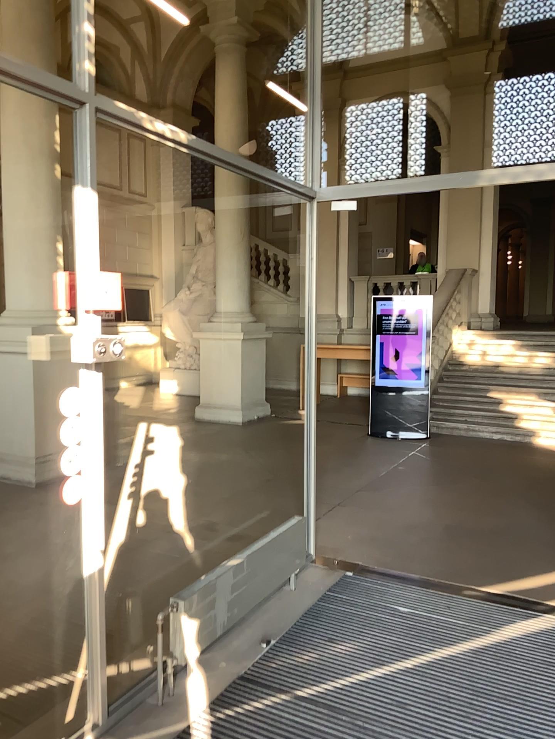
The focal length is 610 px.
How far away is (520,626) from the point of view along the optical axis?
310 centimetres

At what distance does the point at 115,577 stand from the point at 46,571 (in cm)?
46

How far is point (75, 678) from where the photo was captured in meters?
2.45

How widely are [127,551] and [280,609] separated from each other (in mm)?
1181

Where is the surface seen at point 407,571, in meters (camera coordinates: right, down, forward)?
(0.80, 1.29, 3.76)

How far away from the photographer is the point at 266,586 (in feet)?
10.5

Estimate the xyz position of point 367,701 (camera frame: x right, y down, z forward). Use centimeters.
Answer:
(37, 139, 250)

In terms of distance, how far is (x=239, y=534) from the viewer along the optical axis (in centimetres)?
443

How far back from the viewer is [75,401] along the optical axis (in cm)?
215

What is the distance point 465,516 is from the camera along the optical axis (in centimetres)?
477

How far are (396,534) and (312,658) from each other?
5.70ft

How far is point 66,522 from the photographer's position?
4.50 m

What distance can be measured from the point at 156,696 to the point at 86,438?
1171mm

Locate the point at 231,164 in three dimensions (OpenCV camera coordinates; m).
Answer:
(-0.21, -0.93, 2.89)

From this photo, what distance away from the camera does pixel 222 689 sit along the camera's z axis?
2580 millimetres

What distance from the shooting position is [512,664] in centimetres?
277
